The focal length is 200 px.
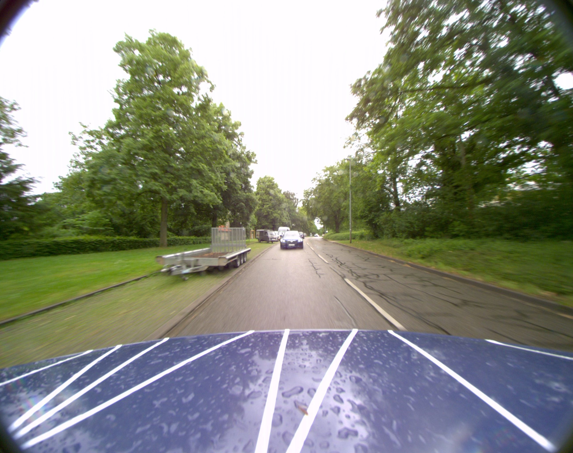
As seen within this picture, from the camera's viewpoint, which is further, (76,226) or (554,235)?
(76,226)

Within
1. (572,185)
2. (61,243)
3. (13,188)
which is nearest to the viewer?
(572,185)

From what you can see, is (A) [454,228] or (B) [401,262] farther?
(A) [454,228]

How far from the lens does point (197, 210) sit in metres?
22.7

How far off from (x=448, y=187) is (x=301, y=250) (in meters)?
11.5

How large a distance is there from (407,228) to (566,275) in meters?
9.50

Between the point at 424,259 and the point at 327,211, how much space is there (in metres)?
25.5

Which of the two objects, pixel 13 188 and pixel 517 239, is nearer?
pixel 517 239

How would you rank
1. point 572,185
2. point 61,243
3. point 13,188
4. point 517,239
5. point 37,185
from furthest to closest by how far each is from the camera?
point 61,243, point 37,185, point 13,188, point 517,239, point 572,185

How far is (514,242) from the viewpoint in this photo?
8620 mm

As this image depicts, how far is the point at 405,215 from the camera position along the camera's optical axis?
45.7ft

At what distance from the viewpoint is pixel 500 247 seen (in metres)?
7.28

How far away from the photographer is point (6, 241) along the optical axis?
44.5 feet

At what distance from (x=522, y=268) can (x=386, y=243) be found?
9328 millimetres

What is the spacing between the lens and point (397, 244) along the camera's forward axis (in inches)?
526

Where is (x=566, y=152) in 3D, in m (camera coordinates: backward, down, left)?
(-5.86, -2.22, -8.14)

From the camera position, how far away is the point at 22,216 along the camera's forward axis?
1191cm

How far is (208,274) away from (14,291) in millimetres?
4373

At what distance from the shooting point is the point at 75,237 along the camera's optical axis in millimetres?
15577

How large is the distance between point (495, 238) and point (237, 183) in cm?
1820

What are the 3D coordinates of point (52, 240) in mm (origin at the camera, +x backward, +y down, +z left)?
(-13739, 781, 16022)

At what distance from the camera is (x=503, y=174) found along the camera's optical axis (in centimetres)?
1458

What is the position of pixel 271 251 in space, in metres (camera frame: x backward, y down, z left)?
(-14.97, 1.71, 1.19)
